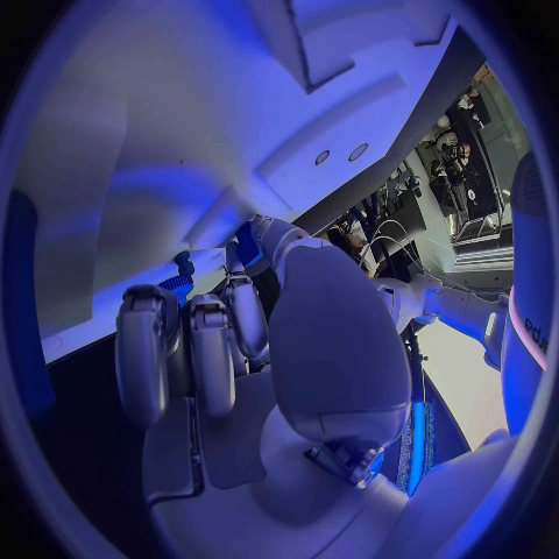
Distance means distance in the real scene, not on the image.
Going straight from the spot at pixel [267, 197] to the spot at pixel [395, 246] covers 141.0 cm.
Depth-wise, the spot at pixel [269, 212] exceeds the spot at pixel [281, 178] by 4.9 cm.
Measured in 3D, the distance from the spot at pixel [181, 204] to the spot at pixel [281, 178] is 6.3 cm.
